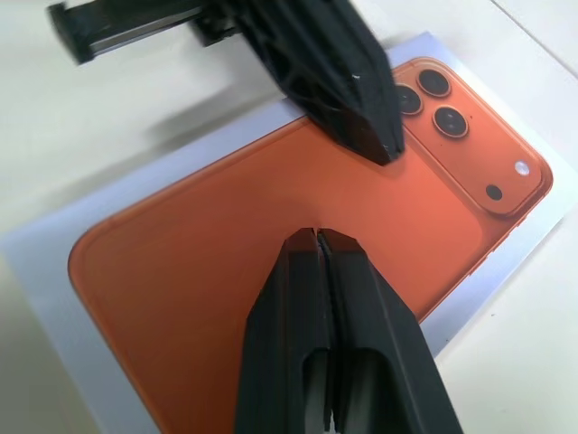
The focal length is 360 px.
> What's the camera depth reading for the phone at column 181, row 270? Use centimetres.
Approximately 9.5 centimeters.
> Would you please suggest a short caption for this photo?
Black gripper over an orange phone design
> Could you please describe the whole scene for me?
An orange phone, or a picture of one, appears on a flat, pale rectangular item resting on a white surface. Two black gripper fingers reach in from the top and bottom of the view, in front of the orange shape.
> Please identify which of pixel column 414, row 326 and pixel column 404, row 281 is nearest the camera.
Pretty sure it's pixel column 414, row 326.
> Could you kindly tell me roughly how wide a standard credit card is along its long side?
About 8.6 cm
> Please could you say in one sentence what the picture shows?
The picture shows black gripper fingers above a pale rectangular item bearing the back of an orange phone with a raised camera area.
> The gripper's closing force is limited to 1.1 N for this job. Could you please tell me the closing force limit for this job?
The closing force is limited to 1.1 N.
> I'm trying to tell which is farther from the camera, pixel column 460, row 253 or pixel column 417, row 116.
It's pixel column 417, row 116.
